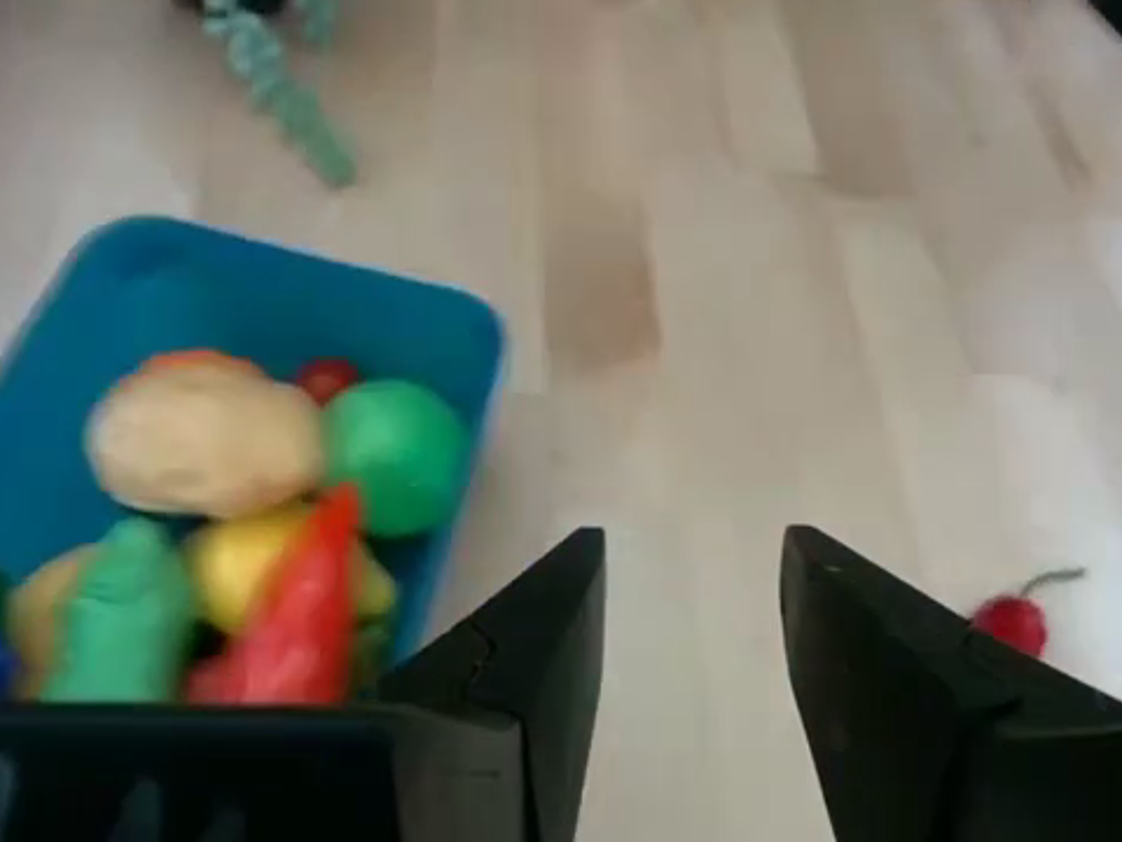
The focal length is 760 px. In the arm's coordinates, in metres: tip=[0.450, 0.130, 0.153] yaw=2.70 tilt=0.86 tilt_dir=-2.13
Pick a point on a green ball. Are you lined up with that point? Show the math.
Green ball: pixel (398, 454)
Spot straight below the gripper: (595, 716)
Offset right in the image ≈ -0.064 m
Offset up in the image ≈ 0.066 m
Image right, in the arm's axes = (cos(yaw), sin(yaw)) = (cos(2.70), sin(2.70)) = (-0.904, 0.427)
Image up, in the arm's axes = (-sin(yaw), cos(yaw)) = (-0.427, -0.904)
Move = offset right × image right + offset up × image up = -0.064 × (-0.904, 0.427) + 0.066 × (-0.427, -0.904) = (0.030, -0.087) m
Target = tip + move = (0.450, 0.130) + (0.030, -0.087) = (0.480, 0.043) m
Length of the move = √(0.030² + (-0.087)²) = 0.092 m
Lined up (within 0.02 m)? 0.092 ≥ 0.02, so no
